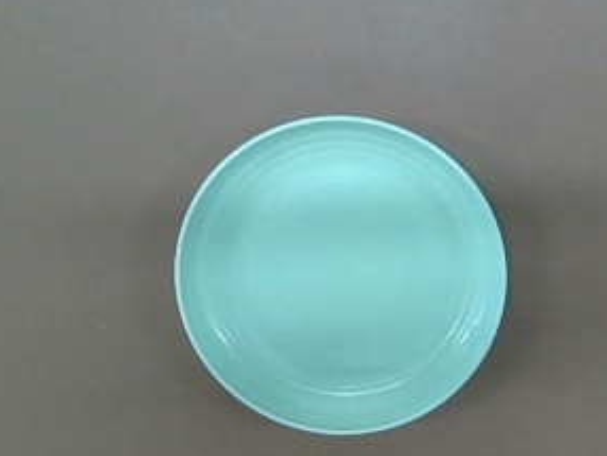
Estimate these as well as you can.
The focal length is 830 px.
(1) What's the range from the camera to pixel <68, 13>? Tell me briefly.
Solution: From where the picture was taken, pixel <68, 13> is about 50.1 centimetres away.
(2) depth of pixel <289, 374>
Tell me briefly.
Solution: In this image, the depth of pixel <289, 374> is roughly 52.5 centimetres.
(3) Checking: how far is pixel <132, 187> from my camera right now? Tell me briefly.
Solution: Pixel <132, 187> lies at roughly 51.9 centimetres from the camera.
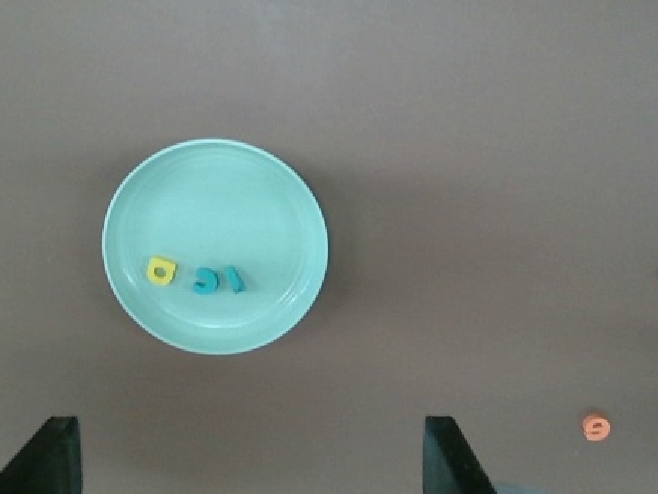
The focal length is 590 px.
(4) What's the range from the camera to pixel <288, 76>? Tell me briefly.
Solution: From where the picture was taken, pixel <288, 76> is about 49.5 centimetres away.
(5) depth of pixel <265, 127>
Tell me briefly.
Solution: In this image, the depth of pixel <265, 127> is roughly 50.6 centimetres.
(6) Checking: how far is pixel <640, 437> from my camera right now? Tell me briefly.
Solution: Pixel <640, 437> lies at roughly 63.2 centimetres from the camera.
